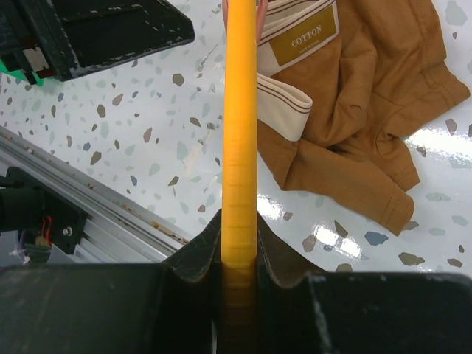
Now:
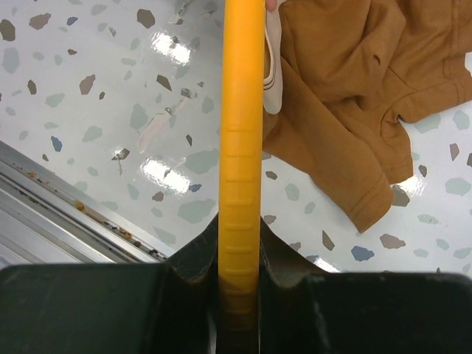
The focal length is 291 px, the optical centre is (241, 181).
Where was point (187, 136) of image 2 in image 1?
[216, 158]
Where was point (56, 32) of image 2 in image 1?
[127, 105]
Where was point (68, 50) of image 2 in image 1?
[135, 114]
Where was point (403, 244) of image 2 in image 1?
[416, 225]
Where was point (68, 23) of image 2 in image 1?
[133, 97]
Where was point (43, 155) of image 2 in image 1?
[127, 189]
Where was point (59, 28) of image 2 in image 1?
[128, 101]
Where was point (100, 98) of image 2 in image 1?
[156, 142]
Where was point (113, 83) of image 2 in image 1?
[163, 130]
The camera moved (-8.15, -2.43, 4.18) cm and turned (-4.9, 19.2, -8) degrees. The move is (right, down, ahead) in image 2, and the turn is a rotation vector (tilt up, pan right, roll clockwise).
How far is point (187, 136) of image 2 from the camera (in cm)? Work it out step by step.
Same point in image 1: (216, 158)
Lens distortion: small
Corrected for the turn = (216, 158) rotated by (4.9, -19.2, 8) degrees = (116, 118)
Disparity in x = 116 - 187 = -71 px
Pixels from centre = 116 - 241 = -125 px
Depth = (focal length * move right - pixels from centre * move ahead) / disparity = (291 * (-8.15) - (-125) * 4.18) / (-71) = (-2371.65 - (-522.5)) / (-71) = -1849.15 / (-71) = 26.0 cm
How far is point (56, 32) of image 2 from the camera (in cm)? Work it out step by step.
Same point in image 1: (127, 105)
Lens distortion: small
Corrected for the turn = (127, 105) rotated by (4.9, -19.2, 8) degrees = (4, 30)
Disparity in x = 4 - 56 = -52 px
Pixels from centre = 4 - 241 = -237 px
Depth = (focal length * move right - pixels from centre * move ahead) / disparity = (291 * (-8.15) - (-237) * 4.18) / (-52) = (-2371.65 - (-990.66)) / (-52) = -1380.99 / (-52) = 26.6 cm
